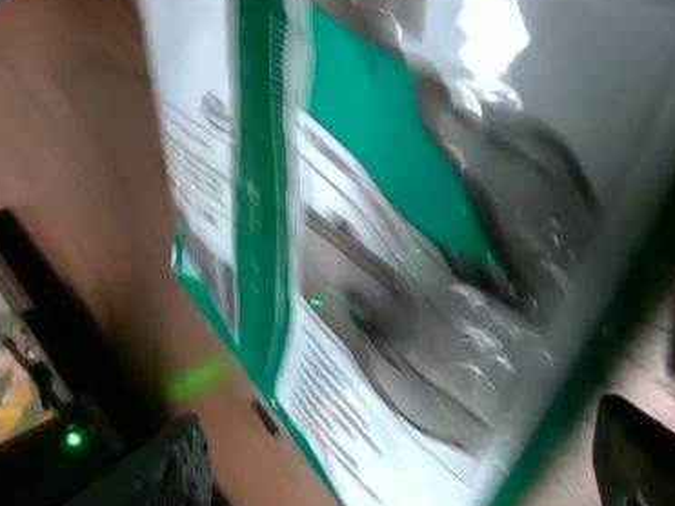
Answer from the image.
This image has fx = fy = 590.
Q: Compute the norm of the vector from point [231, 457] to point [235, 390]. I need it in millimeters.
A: ~45 millimetres
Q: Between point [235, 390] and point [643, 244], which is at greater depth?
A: Point [235, 390]
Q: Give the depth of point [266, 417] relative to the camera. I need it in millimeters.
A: ~229 millimetres
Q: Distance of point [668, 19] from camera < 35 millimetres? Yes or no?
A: No
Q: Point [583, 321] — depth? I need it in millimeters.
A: ~105 millimetres
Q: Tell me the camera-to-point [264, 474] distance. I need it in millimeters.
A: ~249 millimetres
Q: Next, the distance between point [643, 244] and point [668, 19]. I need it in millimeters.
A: ~34 millimetres
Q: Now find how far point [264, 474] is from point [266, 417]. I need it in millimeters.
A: ~35 millimetres
